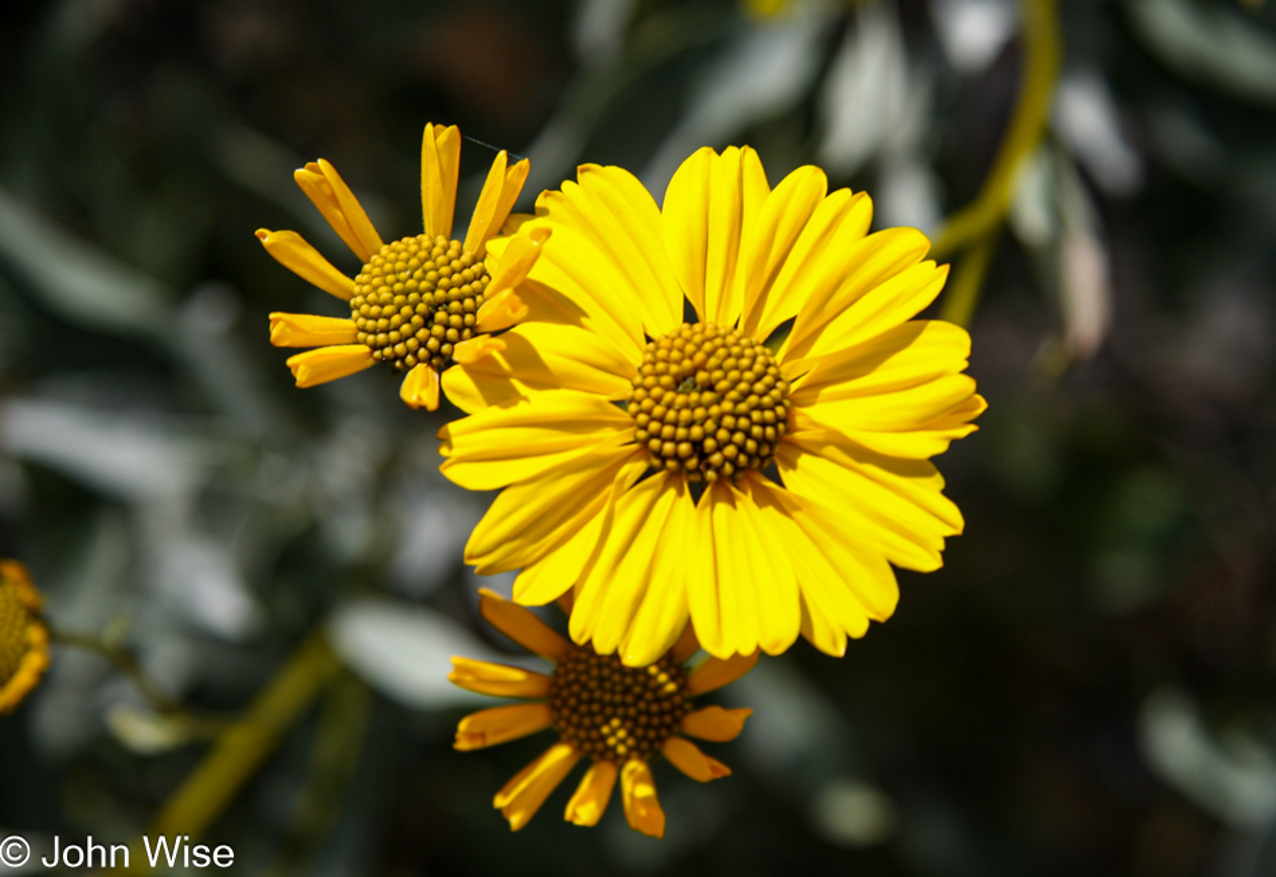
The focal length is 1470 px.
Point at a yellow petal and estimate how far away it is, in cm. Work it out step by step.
Position in the image: (529, 438)
Endpoints: (443, 464), (625, 412)
Size in the image = √((625 − 443)² + (464 − 412)²) = 189 px
True size ≈ 1.2 cm
Depth = focal length × true size ÷ size in the image = 1470 × 1.2 ÷ 189 = 9.3 cm
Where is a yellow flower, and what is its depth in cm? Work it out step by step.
Position in the image: (713, 414)
Endpoints: (480, 567), (943, 269)
Size in the image = √((943 − 480)² + (567 − 269)²) = 551 px
True size ≈ 3.6 cm
Depth = focal length × true size ÷ size in the image = 1470 × 3.6 ÷ 551 = 9.6 cm
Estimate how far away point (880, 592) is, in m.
0.092
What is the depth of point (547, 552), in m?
0.093
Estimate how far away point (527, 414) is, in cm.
9.2
